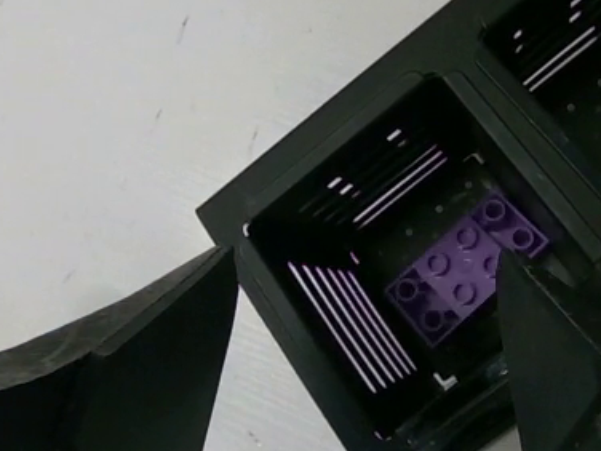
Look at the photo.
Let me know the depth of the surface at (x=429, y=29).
roughly 0.182 meters
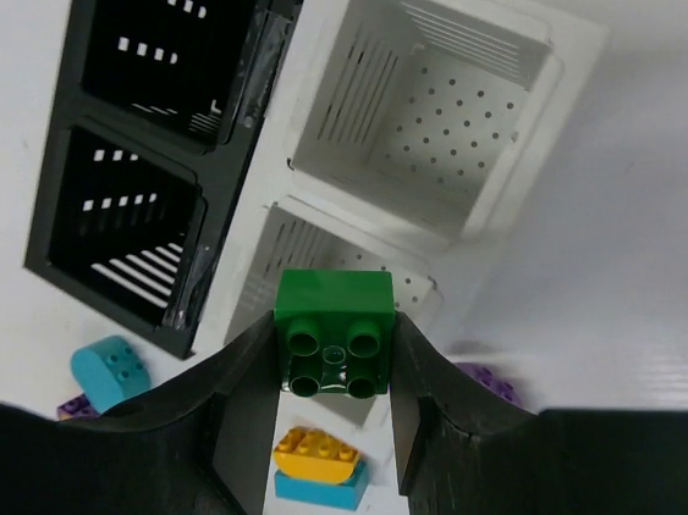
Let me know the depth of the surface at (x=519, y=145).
roughly 0.165 meters
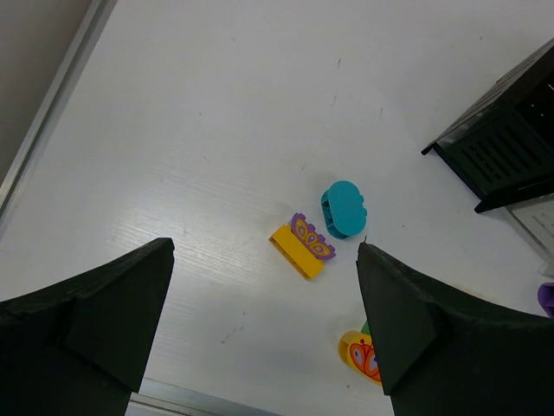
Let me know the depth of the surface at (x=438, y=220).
roughly 0.424 meters
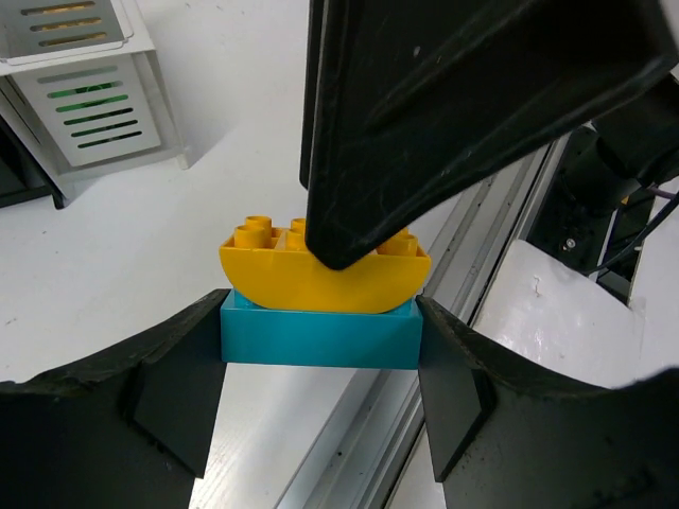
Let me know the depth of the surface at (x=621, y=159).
roughly 0.372 meters
